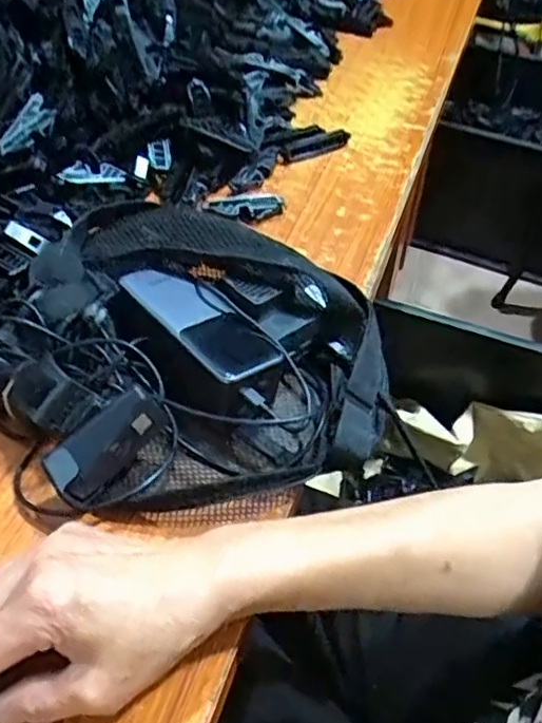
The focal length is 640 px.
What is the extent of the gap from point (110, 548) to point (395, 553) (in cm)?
14.6

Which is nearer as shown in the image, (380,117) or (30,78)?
(30,78)

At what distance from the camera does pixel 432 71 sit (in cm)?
81.1

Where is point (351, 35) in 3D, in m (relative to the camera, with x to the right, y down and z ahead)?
(0.108, -0.432, 0.874)

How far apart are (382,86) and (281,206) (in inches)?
11.77

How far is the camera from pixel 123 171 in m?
0.618

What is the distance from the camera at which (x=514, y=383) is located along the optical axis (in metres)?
0.986

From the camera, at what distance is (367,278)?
55.0cm

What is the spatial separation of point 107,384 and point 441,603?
0.241 meters

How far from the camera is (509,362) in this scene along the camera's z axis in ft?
3.134

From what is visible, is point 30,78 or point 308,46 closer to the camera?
point 30,78

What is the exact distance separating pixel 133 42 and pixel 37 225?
0.232 meters

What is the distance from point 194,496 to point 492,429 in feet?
2.423

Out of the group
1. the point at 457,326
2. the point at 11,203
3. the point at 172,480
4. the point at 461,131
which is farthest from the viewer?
the point at 461,131

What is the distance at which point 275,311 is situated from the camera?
452mm

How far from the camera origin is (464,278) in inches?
61.67

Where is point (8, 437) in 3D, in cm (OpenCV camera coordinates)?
(-17.6, 5.1, 43.6)

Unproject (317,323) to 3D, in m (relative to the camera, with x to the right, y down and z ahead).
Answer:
(0.034, -0.026, 0.457)

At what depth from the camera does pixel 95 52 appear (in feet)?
2.116

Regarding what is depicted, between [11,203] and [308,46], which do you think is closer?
[11,203]

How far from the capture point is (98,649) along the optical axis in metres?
0.282

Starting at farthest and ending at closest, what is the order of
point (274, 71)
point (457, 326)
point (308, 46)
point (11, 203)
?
point (457, 326)
point (308, 46)
point (274, 71)
point (11, 203)

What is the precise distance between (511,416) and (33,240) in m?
0.738
